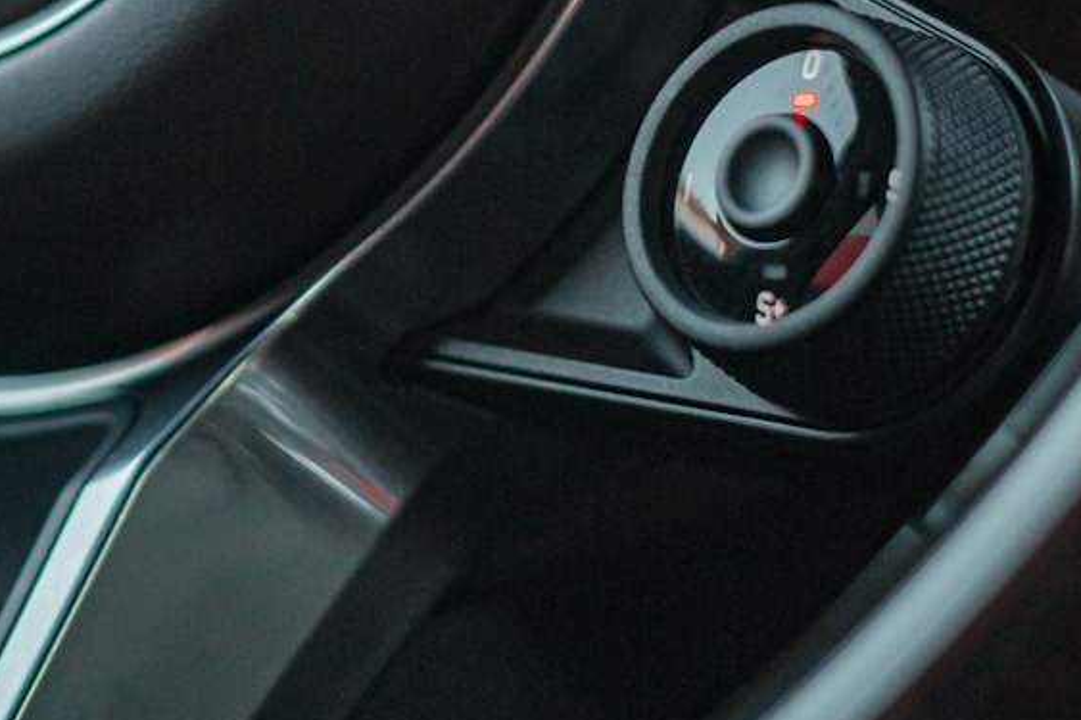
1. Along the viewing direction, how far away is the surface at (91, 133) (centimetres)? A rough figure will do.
38 centimetres
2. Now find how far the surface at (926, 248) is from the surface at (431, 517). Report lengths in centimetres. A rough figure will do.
6 centimetres
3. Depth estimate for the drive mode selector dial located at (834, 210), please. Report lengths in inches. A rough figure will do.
13 inches
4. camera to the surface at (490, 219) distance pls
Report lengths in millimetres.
369 millimetres
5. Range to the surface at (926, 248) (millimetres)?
334 millimetres
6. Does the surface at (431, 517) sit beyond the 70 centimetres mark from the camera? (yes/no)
no
